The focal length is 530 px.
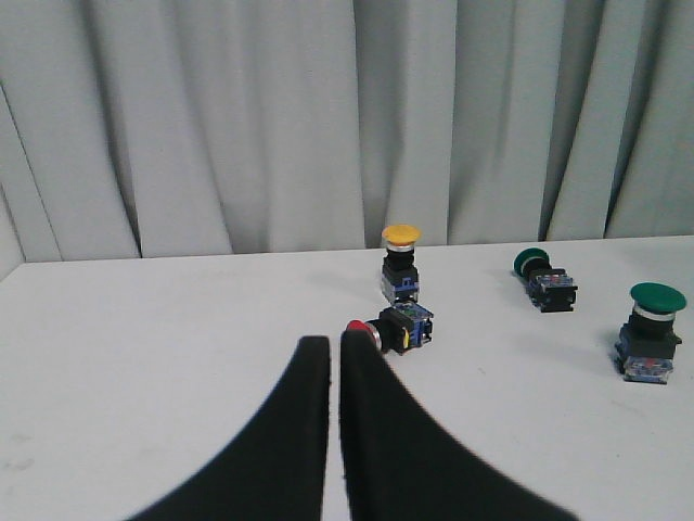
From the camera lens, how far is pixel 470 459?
70 mm

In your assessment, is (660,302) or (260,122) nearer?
(660,302)

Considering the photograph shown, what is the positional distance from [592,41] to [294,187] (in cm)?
36.8

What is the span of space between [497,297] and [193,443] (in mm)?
332

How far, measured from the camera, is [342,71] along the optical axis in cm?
57.9

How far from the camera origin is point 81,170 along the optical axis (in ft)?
2.03

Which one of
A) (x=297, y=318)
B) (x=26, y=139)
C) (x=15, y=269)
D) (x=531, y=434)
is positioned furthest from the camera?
(x=15, y=269)

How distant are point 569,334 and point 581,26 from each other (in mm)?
331

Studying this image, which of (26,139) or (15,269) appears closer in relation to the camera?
(26,139)

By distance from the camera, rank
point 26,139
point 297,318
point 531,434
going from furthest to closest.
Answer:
1. point 26,139
2. point 297,318
3. point 531,434

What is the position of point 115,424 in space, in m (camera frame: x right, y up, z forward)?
(-0.181, -0.147, 0.418)

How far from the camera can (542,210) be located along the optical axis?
0.68m

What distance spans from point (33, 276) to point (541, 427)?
58.9cm

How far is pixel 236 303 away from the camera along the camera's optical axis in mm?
573

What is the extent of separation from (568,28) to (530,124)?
105mm

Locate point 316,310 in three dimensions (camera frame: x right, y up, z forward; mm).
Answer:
(-33, -78, 554)

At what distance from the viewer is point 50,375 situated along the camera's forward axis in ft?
1.56

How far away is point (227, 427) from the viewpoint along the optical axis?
0.41 meters

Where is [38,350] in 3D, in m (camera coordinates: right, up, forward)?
(-0.294, -0.108, 0.511)

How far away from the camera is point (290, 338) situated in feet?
1.68

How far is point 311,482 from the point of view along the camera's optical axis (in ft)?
0.24

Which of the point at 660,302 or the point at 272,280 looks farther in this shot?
the point at 272,280

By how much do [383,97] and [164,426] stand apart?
40.6 cm
